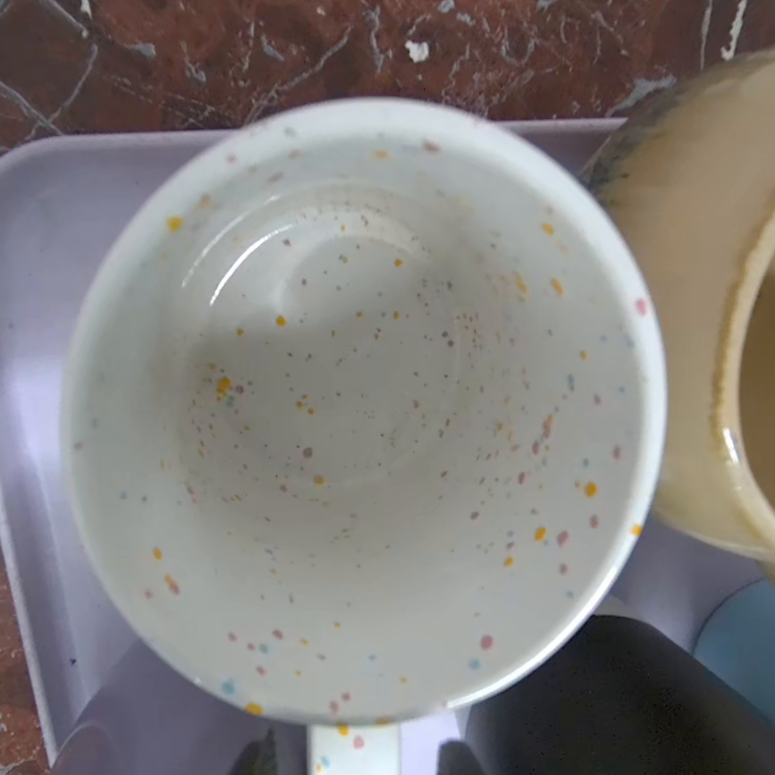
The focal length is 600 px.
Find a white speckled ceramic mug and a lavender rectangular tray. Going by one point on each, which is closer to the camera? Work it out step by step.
White speckled ceramic mug: at (284, 282), depth ≈ 13.0 cm
Lavender rectangular tray: at (40, 218), depth ≈ 15.9 cm
Depths: 13.0 < 15.9
Closer: white speckled ceramic mug
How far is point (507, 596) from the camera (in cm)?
10.8
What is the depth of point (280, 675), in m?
0.102
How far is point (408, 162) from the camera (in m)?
0.088
